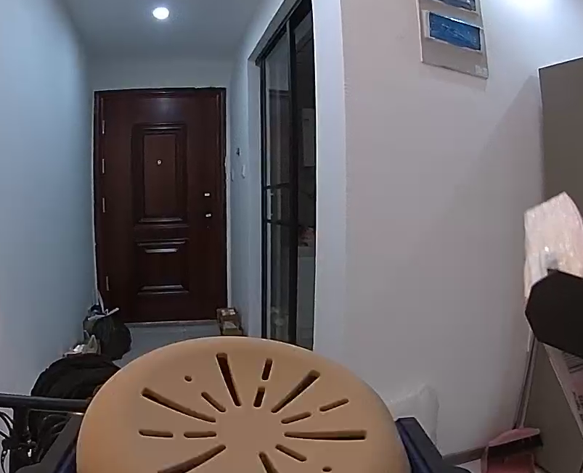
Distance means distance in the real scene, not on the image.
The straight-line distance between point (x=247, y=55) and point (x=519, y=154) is 2.22 m.
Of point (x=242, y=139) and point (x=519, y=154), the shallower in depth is point (x=519, y=154).
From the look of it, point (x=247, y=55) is 3.20 m from the camera.
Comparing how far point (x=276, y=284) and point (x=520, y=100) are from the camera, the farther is point (x=276, y=284).
